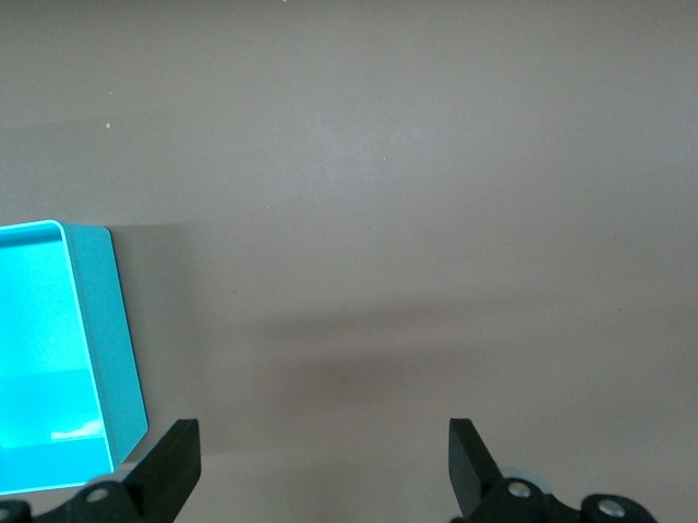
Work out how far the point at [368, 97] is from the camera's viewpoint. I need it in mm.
About 538 mm.
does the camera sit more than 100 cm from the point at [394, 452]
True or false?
False.
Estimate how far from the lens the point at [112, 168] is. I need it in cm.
56.0 cm from the camera.
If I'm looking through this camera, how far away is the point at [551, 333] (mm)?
Maybe 563 mm.
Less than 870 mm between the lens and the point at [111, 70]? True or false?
True.
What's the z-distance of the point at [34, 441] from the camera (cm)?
59.9 cm.
